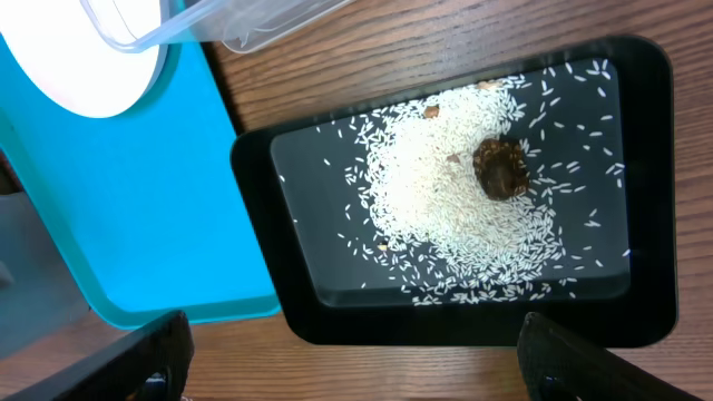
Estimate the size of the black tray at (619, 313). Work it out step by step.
Physical span ≈ 27.2 cm
Edge pixels: (245, 198), (671, 190)
Apparent span = sqrt((671 - 245)^2 + (198 - 190)^2) = 426 px
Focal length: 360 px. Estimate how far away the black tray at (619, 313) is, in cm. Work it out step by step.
Distance = focal length * physical span / apparent span = 360 * 27.2 / 426 = 23.0 cm
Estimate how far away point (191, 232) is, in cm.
36.7
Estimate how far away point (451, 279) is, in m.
0.29
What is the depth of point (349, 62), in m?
0.26
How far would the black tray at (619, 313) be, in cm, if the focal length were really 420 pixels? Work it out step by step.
Distance = focal length * physical span / apparent span = 420 * 27.2 / 426 = 26.8 cm
